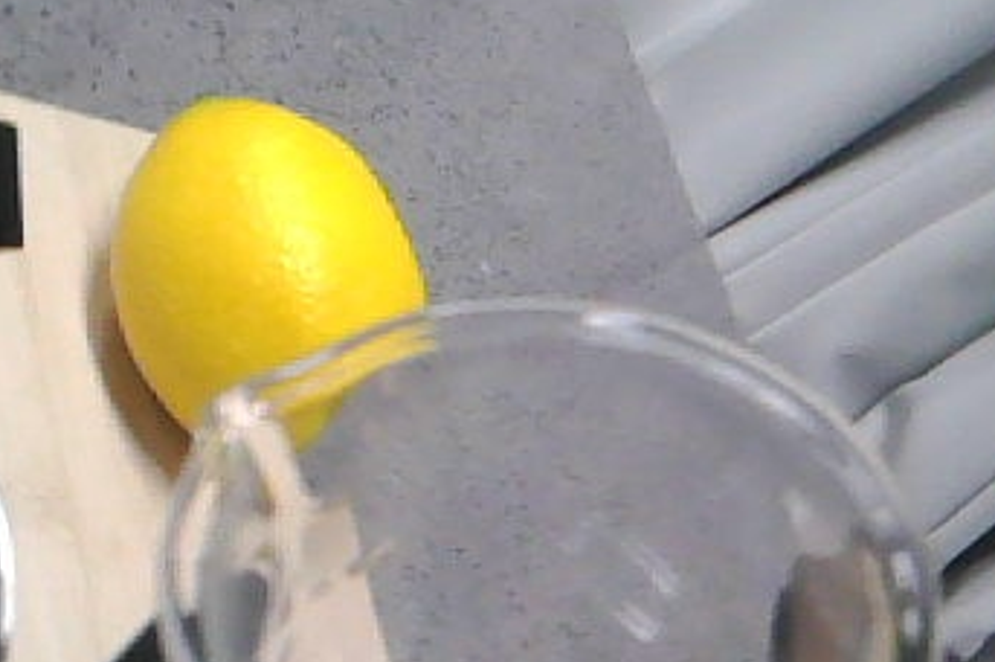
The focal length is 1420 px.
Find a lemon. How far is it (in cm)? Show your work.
Position in the image: (259, 248)
Opposite edges: (118, 304), (372, 170)
Span in the image = √((372 − 118)² + (304 − 170)²) = 287 px
Physical span ≈ 6.2 cm
Distance from the camera = focal length × physical span ÷ span in the image = 1420 × 6.2 ÷ 287 = 30.7 cm
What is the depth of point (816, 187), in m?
0.665
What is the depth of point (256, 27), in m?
0.463
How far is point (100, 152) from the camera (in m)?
0.348
